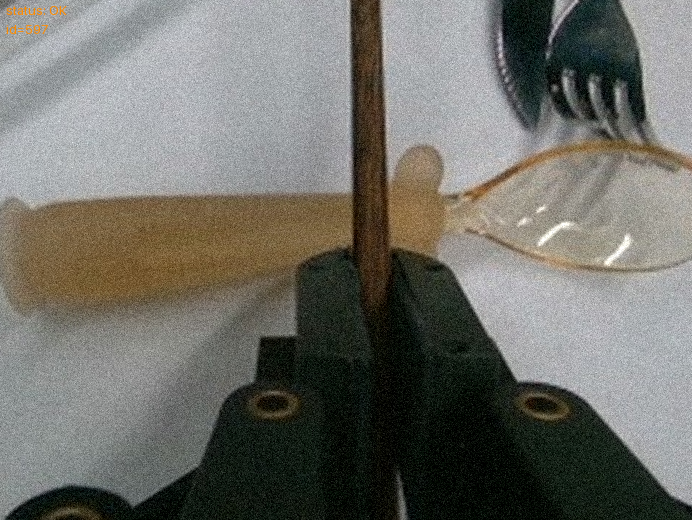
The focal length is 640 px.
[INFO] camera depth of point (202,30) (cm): 15.6
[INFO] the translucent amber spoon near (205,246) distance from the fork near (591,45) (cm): 11.2
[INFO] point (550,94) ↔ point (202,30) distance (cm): 8.6
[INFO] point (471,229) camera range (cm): 12.8
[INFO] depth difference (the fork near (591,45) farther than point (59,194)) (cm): 3.1
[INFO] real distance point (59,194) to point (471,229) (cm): 8.6
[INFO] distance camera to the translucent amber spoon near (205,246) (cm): 11.4
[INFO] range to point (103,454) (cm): 11.0
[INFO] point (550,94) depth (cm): 15.5
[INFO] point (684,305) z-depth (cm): 13.6
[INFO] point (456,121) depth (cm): 15.2
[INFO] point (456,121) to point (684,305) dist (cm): 6.4
